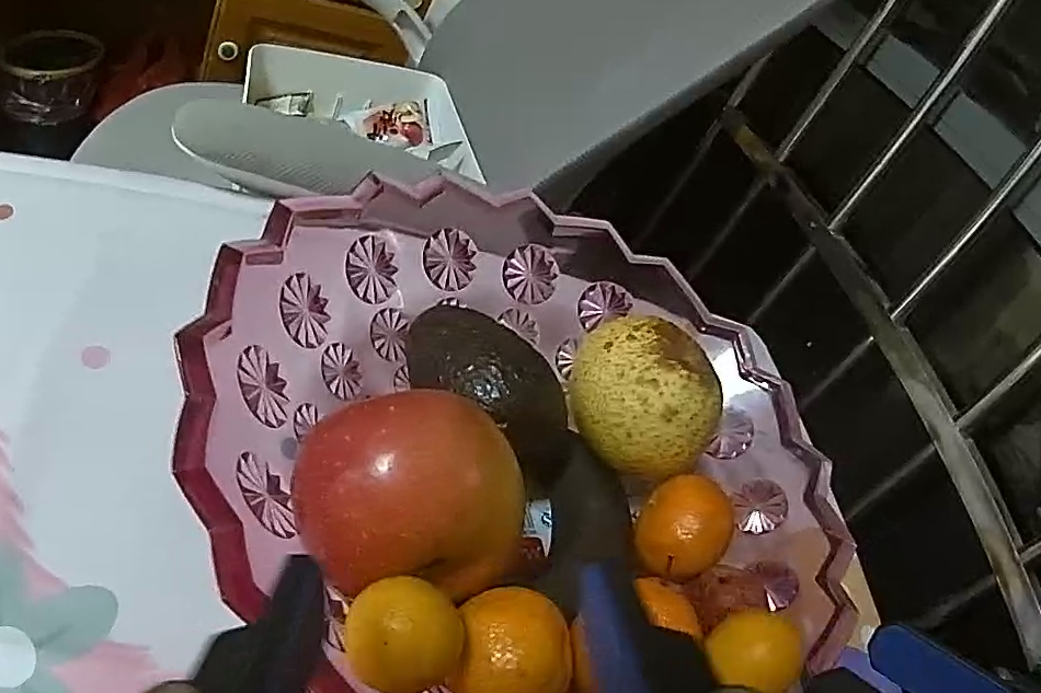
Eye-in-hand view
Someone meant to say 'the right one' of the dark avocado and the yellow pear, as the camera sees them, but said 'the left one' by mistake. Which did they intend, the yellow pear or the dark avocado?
the yellow pear
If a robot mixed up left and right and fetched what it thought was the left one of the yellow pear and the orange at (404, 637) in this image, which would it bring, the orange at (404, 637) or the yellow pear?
the yellow pear
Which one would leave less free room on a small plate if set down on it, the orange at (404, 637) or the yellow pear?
the yellow pear
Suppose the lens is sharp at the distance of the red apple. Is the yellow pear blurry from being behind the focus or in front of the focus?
behind the focus
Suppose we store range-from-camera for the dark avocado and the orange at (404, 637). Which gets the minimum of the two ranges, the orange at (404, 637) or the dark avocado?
the orange
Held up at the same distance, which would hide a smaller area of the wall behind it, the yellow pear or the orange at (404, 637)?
the orange
